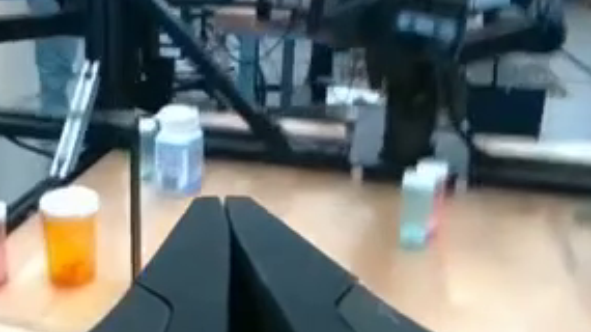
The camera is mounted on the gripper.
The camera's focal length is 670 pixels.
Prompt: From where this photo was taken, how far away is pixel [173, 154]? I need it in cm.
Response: Around 68.9 centimetres.

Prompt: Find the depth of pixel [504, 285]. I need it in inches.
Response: The camera is 22.3 inches from pixel [504, 285].

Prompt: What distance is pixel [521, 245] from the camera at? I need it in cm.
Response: Its depth is about 63.6 centimetres.

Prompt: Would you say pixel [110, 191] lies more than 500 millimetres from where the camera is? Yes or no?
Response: Yes

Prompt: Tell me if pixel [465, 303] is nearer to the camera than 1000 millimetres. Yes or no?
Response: Yes

